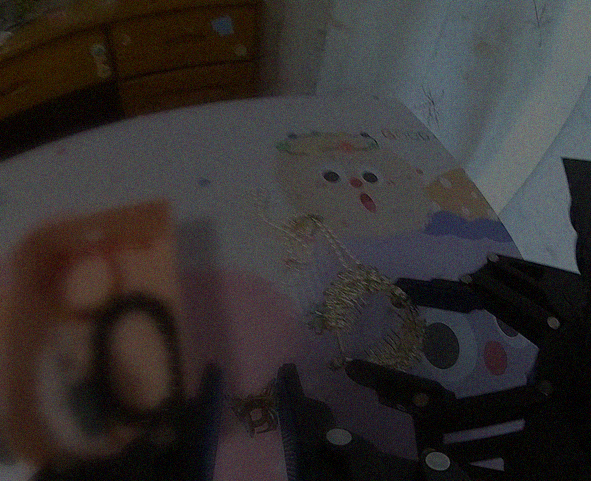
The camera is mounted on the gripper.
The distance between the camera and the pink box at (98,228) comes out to 22 cm.
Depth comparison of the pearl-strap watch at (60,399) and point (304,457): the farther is the pearl-strap watch at (60,399).
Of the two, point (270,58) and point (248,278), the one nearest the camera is point (248,278).
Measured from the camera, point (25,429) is 13 cm away.
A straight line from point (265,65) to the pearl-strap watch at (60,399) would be 81 cm long.
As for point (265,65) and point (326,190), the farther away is point (265,65).
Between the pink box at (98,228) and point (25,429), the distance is 16 cm.
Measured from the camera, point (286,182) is 32 cm away.
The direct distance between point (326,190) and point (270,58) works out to 55 cm.
